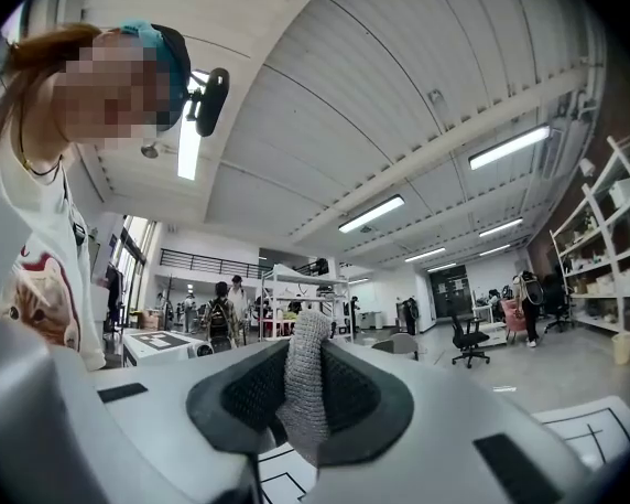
the spot at pixel (312, 250) or the spot at pixel (306, 196) nearer to camera -> The spot at pixel (306, 196)
Which is farther from the spot the photo was taken from, the spot at pixel (348, 165) or the spot at pixel (375, 207)? -> The spot at pixel (375, 207)
i need the depth for the spot at pixel (419, 192) -> 8.6 ft
